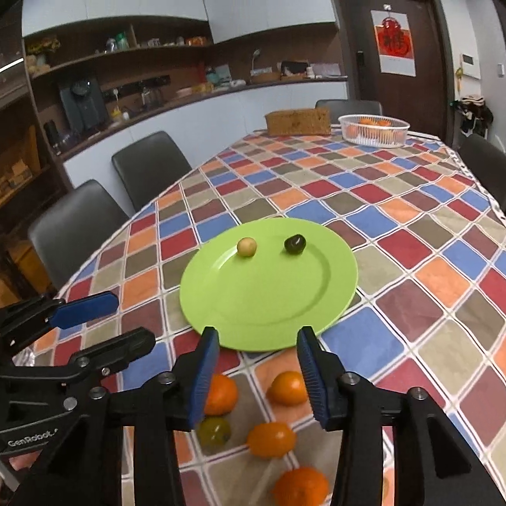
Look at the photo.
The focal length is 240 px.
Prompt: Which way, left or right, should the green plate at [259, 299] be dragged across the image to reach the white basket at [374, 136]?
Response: Right

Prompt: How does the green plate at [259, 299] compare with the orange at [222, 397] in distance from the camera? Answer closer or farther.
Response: Farther

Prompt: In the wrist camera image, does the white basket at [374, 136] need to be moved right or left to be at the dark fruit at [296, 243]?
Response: Left

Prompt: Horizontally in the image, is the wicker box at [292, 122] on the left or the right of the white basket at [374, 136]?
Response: Left

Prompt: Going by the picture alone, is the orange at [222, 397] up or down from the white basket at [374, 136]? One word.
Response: Down

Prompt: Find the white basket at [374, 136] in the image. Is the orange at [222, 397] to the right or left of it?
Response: Left

